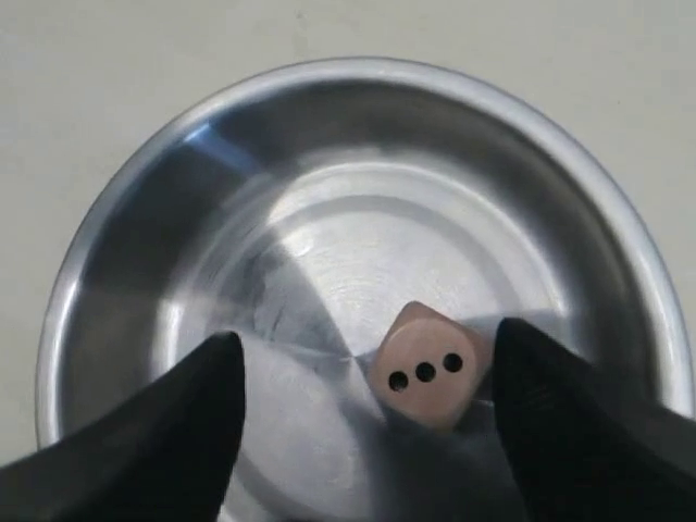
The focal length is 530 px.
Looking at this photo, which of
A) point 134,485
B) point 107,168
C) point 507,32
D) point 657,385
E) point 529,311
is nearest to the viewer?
point 134,485

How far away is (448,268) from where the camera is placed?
18.4cm

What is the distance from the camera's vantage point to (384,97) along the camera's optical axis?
16.2cm

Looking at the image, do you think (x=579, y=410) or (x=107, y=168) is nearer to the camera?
(x=579, y=410)

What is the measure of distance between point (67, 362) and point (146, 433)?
11.0 centimetres

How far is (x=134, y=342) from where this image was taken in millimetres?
192

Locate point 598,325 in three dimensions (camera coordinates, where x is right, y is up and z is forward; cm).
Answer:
(7.1, -2.5, 15.3)

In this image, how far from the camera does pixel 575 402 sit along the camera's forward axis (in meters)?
0.081

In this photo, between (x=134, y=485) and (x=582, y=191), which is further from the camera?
(x=582, y=191)

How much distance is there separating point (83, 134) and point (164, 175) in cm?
8.5

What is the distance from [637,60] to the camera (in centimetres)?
18.4

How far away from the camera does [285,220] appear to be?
199 mm

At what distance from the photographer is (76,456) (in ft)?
0.225

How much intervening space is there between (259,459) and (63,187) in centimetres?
14.0

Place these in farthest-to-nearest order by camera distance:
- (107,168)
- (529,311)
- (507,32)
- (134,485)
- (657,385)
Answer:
(107,168) → (507,32) → (529,311) → (657,385) → (134,485)

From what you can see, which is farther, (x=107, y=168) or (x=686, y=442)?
(x=107, y=168)

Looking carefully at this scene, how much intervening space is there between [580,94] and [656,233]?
0.053 metres

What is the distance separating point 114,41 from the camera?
0.238 m

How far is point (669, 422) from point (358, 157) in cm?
13.8

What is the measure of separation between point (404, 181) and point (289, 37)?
0.079 m

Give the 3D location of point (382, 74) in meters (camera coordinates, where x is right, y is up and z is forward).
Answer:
(0.010, 0.048, 0.155)

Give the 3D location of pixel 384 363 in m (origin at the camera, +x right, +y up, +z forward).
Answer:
(0.011, -0.035, 0.152)

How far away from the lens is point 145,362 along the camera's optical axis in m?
0.195
